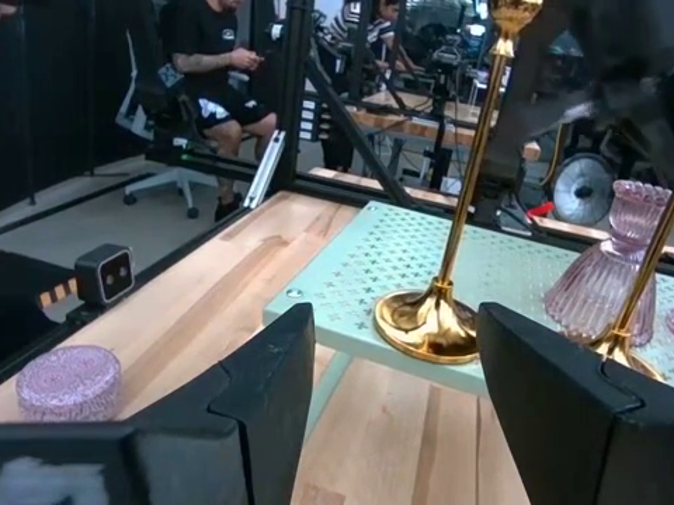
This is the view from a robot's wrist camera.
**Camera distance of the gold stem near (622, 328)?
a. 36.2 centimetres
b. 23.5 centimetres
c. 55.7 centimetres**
b. 23.5 centimetres

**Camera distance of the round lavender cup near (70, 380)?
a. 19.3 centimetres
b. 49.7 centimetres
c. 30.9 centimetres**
c. 30.9 centimetres

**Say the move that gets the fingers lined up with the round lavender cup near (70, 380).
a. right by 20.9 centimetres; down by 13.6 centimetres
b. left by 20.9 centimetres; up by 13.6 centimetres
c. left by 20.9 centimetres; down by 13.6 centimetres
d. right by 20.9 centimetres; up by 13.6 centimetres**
c. left by 20.9 centimetres; down by 13.6 centimetres

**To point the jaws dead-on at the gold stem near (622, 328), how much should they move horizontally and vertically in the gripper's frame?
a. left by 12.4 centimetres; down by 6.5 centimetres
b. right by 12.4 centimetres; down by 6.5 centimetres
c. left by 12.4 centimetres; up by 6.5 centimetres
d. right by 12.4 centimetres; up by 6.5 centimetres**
b. right by 12.4 centimetres; down by 6.5 centimetres

